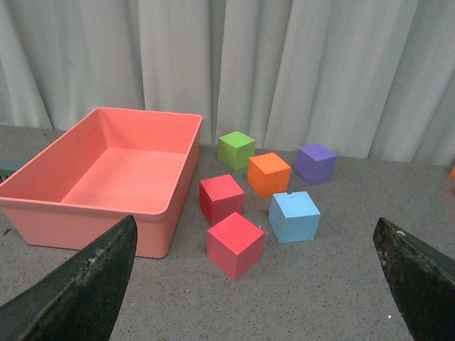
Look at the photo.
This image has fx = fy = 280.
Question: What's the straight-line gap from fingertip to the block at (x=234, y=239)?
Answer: approximately 29.7 cm

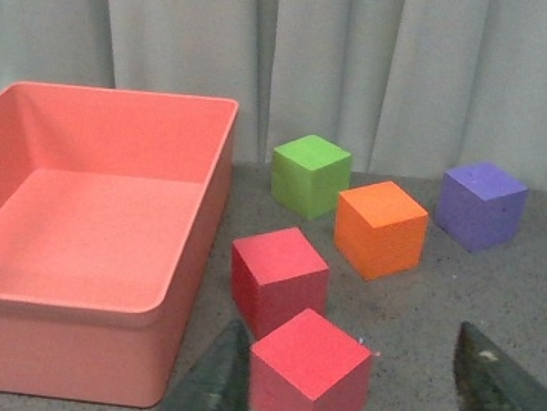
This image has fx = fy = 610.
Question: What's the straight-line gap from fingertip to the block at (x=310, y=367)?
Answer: approximately 30.0 cm

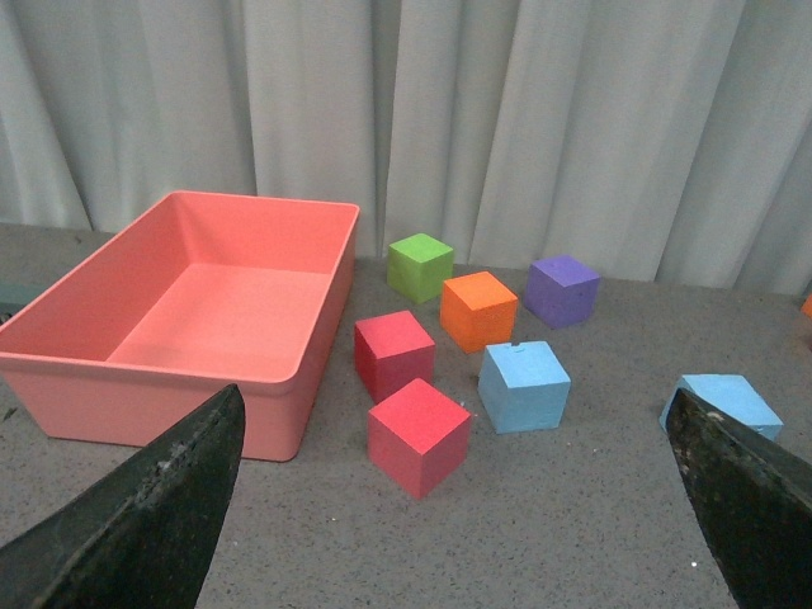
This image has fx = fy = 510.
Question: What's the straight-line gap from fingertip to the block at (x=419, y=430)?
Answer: approximately 29.6 cm

